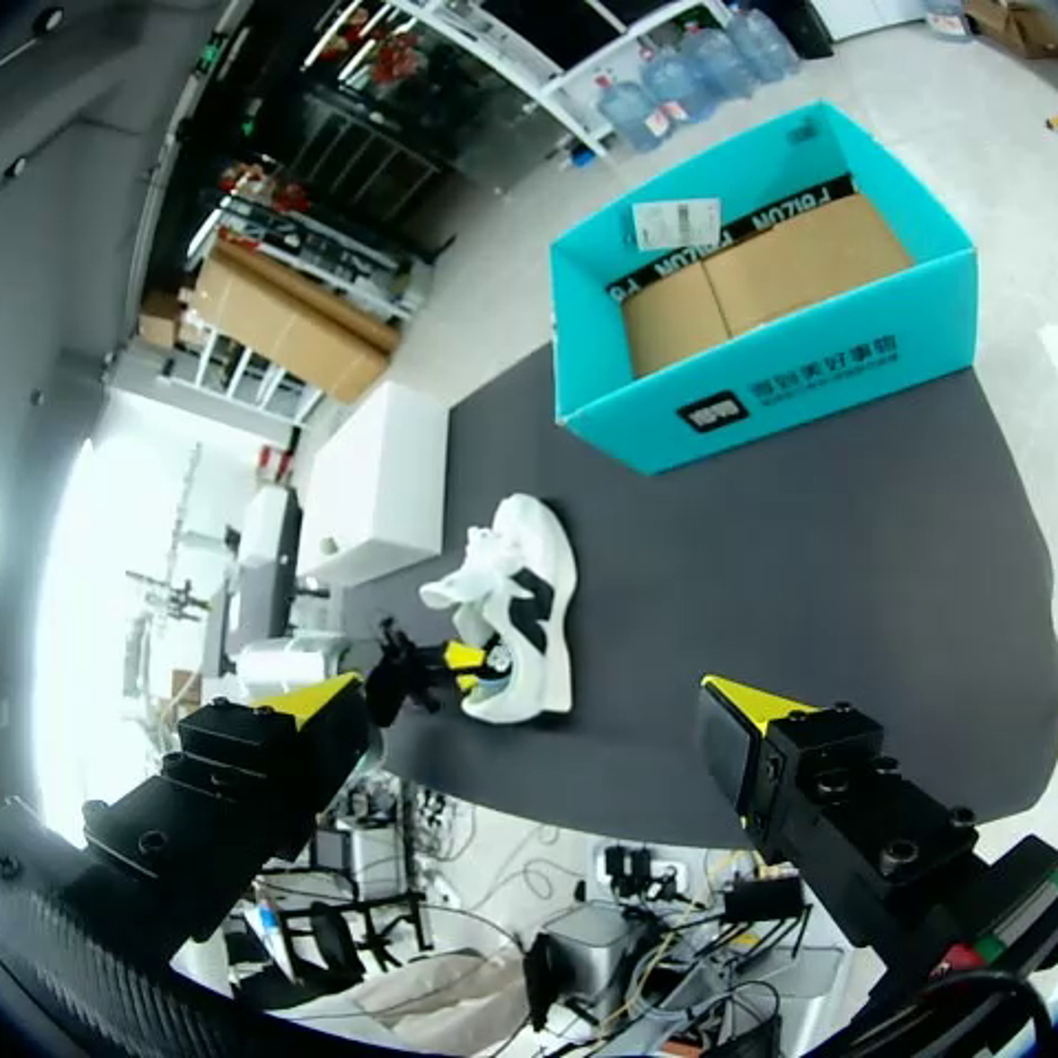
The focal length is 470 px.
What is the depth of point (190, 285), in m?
3.10
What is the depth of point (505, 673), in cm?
51.7
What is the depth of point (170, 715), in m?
2.99
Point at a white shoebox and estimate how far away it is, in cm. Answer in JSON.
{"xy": [371, 523], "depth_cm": 70.4}
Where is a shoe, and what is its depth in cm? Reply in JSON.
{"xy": [510, 594], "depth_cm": 51.7}
